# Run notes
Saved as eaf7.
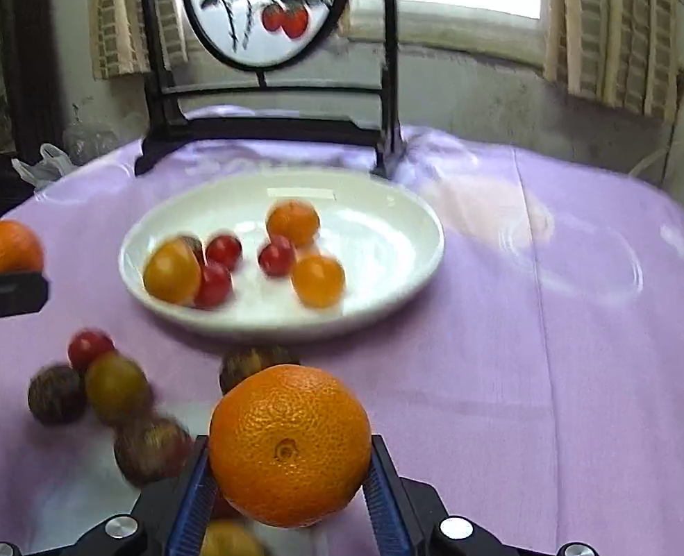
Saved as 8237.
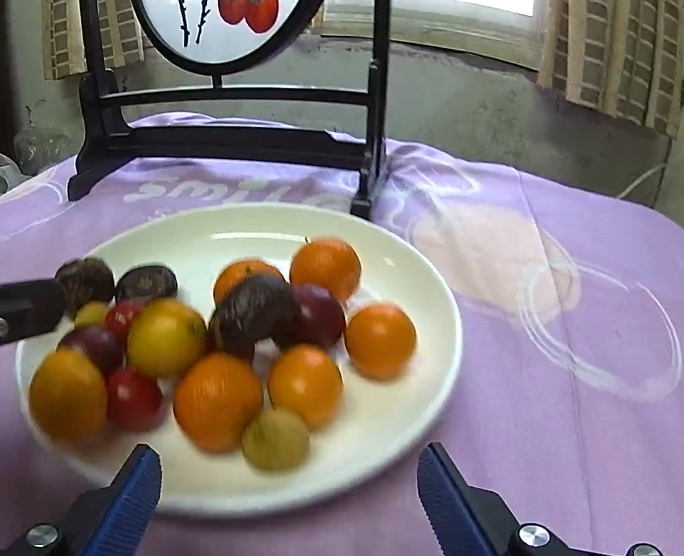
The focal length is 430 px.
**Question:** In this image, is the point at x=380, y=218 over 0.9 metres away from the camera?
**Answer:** No

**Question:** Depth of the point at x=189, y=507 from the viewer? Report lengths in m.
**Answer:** ~0.129 metres

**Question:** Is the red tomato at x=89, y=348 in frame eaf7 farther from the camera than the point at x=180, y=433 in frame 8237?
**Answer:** Yes

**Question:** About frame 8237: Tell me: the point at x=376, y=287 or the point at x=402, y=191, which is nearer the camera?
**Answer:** The point at x=376, y=287

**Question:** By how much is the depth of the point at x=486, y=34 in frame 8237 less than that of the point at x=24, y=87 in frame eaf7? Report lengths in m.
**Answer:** 0.291 metres

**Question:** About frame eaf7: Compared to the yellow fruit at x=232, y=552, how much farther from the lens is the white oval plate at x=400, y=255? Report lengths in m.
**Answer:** ~0.209 metres

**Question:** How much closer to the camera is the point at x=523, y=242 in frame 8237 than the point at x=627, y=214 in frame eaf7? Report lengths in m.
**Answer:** 0.078 metres

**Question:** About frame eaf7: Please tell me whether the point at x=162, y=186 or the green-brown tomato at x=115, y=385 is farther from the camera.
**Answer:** The point at x=162, y=186

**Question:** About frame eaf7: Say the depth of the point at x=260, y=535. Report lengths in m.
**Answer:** ~0.165 metres

